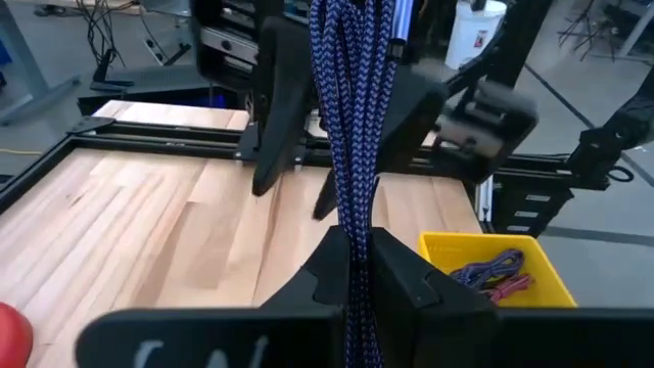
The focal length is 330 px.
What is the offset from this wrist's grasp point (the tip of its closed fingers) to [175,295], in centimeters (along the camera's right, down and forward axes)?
(-20.1, 11.5, 29.6)

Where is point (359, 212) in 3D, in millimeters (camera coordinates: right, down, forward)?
(9, 8, 100)

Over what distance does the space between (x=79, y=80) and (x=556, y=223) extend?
3.445 meters

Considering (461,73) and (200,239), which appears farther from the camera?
(461,73)

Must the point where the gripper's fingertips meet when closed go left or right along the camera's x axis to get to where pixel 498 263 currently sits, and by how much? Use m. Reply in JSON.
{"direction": "right", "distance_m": 0.183}

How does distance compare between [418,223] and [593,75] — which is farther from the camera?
[593,75]

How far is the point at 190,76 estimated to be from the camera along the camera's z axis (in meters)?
1.251

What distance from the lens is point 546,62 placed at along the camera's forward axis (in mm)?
3756

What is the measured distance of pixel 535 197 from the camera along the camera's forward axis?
63.9cm

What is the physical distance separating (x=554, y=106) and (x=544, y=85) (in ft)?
1.640

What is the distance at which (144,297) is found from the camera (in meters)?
0.400

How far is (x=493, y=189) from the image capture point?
0.630m

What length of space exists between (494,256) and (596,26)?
5.630m

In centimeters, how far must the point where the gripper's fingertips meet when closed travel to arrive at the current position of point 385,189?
49.0

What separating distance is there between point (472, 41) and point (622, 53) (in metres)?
2.204

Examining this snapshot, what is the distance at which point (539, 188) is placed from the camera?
24.82 inches

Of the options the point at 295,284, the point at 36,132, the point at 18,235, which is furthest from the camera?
the point at 36,132

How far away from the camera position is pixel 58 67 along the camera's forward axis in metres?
2.631

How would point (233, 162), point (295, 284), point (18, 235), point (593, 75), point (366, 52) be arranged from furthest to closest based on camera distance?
1. point (593, 75)
2. point (233, 162)
3. point (18, 235)
4. point (366, 52)
5. point (295, 284)

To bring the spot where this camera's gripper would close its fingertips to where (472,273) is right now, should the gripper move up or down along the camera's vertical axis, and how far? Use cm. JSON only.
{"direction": "down", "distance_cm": 7.0}

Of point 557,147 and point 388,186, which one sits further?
point 557,147

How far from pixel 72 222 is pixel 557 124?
3.165 meters

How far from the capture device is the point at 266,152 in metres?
0.134

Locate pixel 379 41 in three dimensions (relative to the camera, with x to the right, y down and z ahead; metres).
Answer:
(0.016, -0.045, 0.102)

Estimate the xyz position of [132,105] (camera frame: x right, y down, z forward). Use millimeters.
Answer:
(-437, -180, 727)

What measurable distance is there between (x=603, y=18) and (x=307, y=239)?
5.802 meters

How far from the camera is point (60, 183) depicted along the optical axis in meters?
0.540
